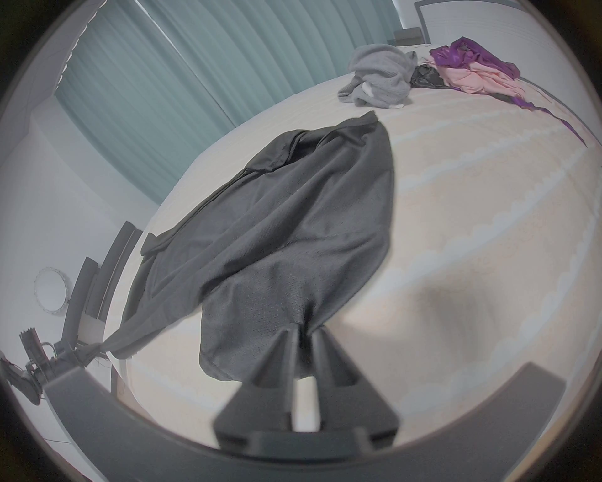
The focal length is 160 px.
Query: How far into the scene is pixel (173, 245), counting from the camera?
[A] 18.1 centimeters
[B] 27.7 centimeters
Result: [B]
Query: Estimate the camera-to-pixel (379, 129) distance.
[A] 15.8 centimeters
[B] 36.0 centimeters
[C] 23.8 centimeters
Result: [A]
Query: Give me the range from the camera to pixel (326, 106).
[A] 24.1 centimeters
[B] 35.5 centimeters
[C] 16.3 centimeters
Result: [B]
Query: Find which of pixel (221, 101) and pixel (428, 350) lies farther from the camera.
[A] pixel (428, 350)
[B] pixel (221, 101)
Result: [B]
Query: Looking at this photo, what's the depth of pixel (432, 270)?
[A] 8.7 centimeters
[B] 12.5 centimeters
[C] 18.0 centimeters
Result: [A]
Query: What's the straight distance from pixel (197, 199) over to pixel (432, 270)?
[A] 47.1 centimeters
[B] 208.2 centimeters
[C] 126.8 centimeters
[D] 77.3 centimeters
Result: [A]
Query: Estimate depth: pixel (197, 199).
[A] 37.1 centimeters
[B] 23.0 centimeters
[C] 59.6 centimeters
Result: [A]
